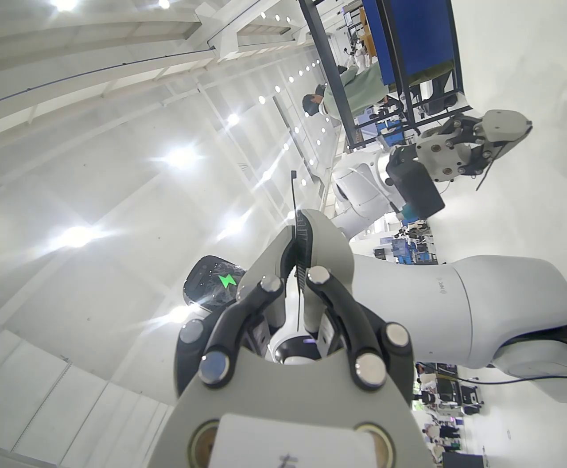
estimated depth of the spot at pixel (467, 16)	0.418 meters.
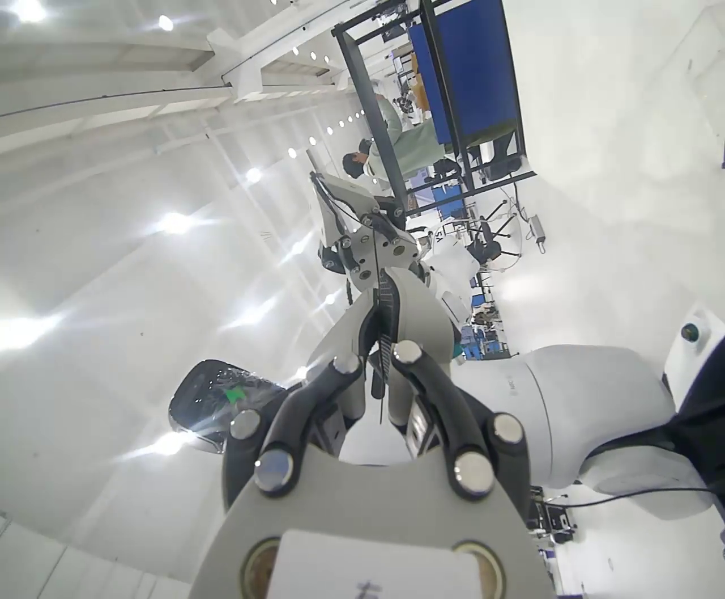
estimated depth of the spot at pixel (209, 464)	2.946 meters.
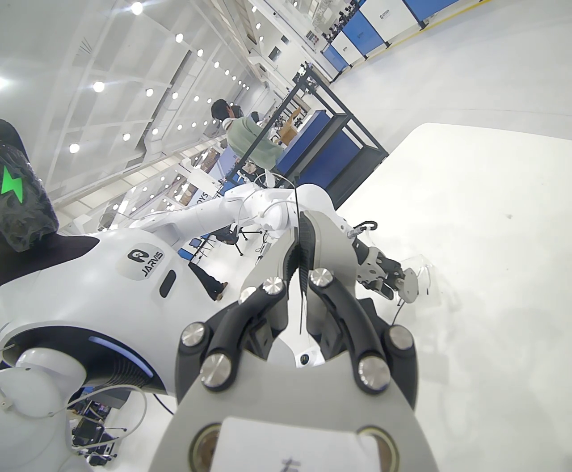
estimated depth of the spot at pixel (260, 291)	0.083 meters.
